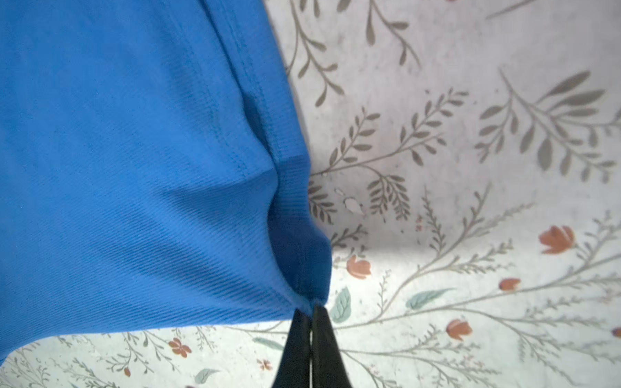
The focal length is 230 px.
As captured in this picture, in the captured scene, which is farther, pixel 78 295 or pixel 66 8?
pixel 78 295

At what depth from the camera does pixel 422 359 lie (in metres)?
0.126

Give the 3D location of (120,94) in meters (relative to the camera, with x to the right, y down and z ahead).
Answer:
(-0.083, -0.041, 0.101)

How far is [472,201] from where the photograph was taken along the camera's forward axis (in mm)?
96

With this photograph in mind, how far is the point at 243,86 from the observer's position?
0.318 feet

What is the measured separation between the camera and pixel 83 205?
0.126 m

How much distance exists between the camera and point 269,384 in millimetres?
163

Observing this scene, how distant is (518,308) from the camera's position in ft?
0.345

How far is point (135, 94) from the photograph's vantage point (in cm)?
9.9

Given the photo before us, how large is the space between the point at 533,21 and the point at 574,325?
118 mm

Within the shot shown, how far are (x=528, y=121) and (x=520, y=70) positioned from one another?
17 mm

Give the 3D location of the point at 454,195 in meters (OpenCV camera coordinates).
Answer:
(0.061, 0.000, 0.097)

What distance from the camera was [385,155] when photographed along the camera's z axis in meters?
0.098

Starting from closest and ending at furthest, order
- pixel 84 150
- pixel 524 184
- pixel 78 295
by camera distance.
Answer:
pixel 524 184 < pixel 84 150 < pixel 78 295

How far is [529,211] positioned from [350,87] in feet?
0.281

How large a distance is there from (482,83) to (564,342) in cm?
11.5

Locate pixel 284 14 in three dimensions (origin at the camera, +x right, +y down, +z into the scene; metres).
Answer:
(-0.010, -0.067, 0.091)

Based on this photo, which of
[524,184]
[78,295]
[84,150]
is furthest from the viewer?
[78,295]

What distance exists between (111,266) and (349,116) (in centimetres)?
15.3

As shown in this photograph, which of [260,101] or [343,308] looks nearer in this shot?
[260,101]

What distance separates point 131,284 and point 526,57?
0.694 feet

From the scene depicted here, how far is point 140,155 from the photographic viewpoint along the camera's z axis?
4.18 inches

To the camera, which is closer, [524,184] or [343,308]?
[524,184]
